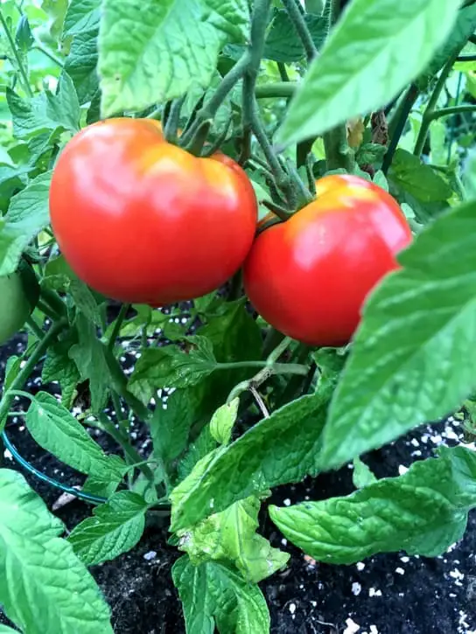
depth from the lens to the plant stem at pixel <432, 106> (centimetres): 63
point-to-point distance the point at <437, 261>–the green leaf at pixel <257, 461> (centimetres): 17
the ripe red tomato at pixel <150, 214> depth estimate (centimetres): 38
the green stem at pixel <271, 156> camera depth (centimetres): 42
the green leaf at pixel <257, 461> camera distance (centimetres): 43
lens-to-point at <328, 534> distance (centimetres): 42
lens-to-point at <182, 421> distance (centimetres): 57
